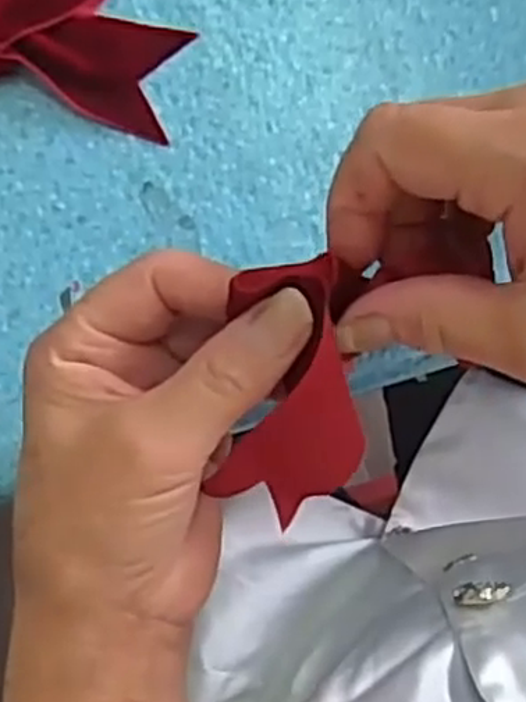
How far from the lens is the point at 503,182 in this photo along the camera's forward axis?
234 mm

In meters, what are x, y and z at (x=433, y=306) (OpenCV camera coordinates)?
(0.047, -0.012, 0.263)

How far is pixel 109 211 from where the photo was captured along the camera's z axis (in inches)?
14.77

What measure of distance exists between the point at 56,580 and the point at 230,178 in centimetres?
17.5

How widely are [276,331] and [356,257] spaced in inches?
1.29

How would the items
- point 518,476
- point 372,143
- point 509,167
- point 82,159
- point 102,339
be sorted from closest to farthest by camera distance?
point 509,167
point 372,143
point 102,339
point 82,159
point 518,476

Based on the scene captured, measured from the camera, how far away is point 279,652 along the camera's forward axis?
0.43 m

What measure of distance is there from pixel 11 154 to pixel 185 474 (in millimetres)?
169

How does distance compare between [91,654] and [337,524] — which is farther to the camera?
[337,524]

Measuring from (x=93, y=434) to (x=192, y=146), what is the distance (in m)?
0.15

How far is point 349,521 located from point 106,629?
204 mm

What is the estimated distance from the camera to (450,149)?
239 millimetres

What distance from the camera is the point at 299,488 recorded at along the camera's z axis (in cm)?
31.1

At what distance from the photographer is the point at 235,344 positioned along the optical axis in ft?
0.89

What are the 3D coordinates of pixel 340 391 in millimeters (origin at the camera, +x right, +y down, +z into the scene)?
(23, 12, 285)

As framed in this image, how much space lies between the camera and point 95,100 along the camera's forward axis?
1.231ft

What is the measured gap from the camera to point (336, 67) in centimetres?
37.7

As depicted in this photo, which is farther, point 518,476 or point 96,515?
point 518,476

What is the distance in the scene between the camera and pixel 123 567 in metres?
0.27

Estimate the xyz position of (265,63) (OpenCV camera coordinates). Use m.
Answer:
(0.002, -0.109, 0.378)

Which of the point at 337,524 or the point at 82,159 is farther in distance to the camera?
the point at 337,524

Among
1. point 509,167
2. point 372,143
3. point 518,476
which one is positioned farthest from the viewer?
point 518,476

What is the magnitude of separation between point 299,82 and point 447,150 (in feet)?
0.49
